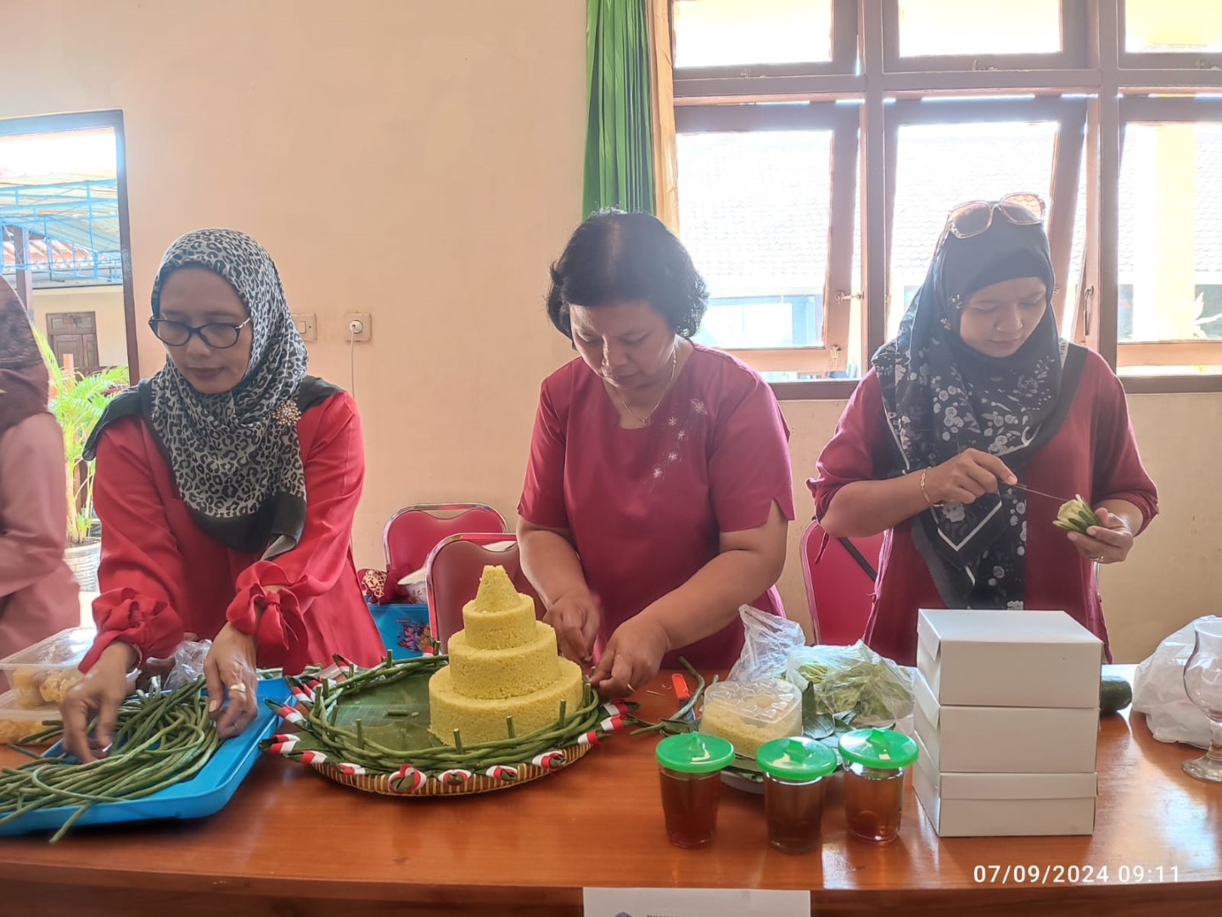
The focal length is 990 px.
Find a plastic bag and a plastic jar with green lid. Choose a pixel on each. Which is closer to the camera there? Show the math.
Plastic bag: pixel (852, 683), depth ≈ 115.9 cm
Plastic jar with green lid: pixel (794, 791), depth ≈ 94.0 cm
Depths: 94.0 < 115.9
Answer: plastic jar with green lid
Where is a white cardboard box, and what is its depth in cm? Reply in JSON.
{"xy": [1003, 802], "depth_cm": 97.8}
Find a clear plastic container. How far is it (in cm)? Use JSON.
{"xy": [752, 713], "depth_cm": 106.4}
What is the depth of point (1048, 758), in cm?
97.5
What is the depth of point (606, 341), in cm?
142.3
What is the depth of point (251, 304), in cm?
150.3
